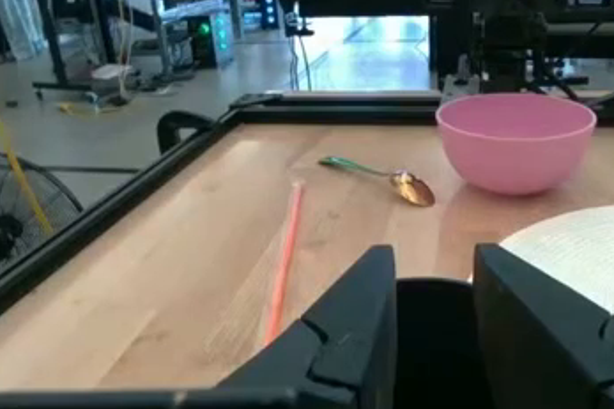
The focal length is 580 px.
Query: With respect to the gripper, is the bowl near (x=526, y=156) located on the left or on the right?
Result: right
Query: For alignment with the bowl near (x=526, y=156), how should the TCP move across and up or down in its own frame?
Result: right: 11.9 cm and down: 11.0 cm
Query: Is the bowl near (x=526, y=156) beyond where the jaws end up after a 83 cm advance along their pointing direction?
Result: nope
